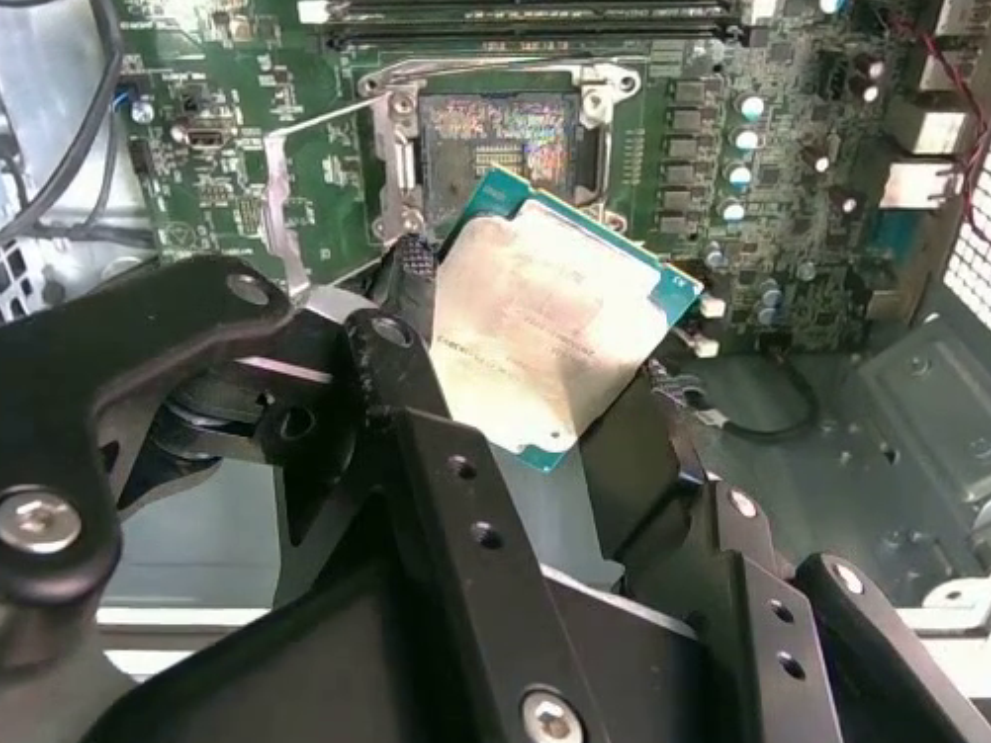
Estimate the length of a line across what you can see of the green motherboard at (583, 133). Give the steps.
Actual span: about 28.9 cm
Opposite edges: (131, 133), (928, 133)
Apparent span = 928 - 131 = 797 px
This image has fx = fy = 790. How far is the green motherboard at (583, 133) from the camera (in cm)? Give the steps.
Distance from the camera = focal length * actual span / apparent span = 790 * 28.9 / 797 = 28.6 cm
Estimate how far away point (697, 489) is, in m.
0.123
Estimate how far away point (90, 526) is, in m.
0.062
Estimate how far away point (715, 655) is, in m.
0.087
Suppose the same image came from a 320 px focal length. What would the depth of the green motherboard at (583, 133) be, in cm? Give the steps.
Distance from the camera = focal length * actual span / apparent span = 320 * 28.9 / 797 = 11.6 cm
